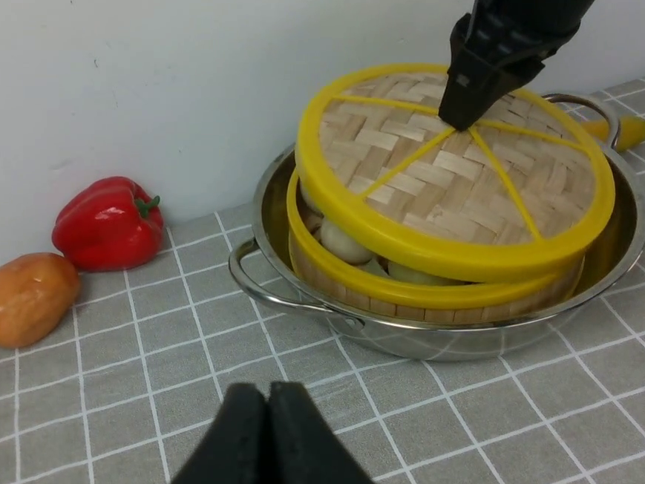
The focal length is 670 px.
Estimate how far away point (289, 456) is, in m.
0.089
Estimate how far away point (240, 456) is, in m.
0.088
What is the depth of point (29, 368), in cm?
50.9
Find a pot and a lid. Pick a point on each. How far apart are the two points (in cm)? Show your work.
Pot: at (412, 338), depth ~ 42.1 cm
Lid: at (481, 203), depth ~ 43.1 cm
Gap across the image ~ 9.8 cm
Depth gap = 43.1 - 42.1 = 1.0 cm
Distance = sqrt(gap across the image**2 + depth gap**2) = sqrt(9.8**2 + 1.0**2) = 9.9 cm
